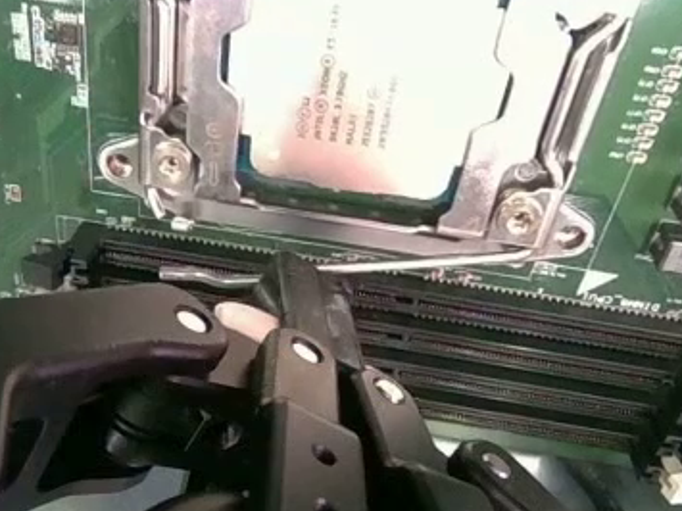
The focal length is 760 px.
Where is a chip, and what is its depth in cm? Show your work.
Position in the image: (379, 89)
Edges: (230, 52), (505, 85)
Span in the image = √((505 - 230)² + (85 - 52)²) = 277 px
True span ≈ 4.9 cm
Distance = focal length × true span / span in the image = 760 × 4.9 / 277 = 13.4 cm
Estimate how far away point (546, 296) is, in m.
0.167
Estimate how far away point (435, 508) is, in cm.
9.4
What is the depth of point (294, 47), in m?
0.135
